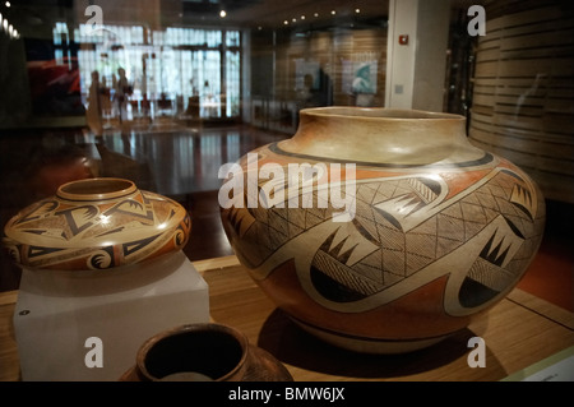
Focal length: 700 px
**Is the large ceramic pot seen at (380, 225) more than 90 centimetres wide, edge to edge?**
No.

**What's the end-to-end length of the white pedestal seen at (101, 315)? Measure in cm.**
27.6

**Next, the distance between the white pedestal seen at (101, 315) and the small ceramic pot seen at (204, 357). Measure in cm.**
23.1

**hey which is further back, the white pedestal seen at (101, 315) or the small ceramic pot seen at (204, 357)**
white pedestal

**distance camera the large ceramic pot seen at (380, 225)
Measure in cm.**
86.8

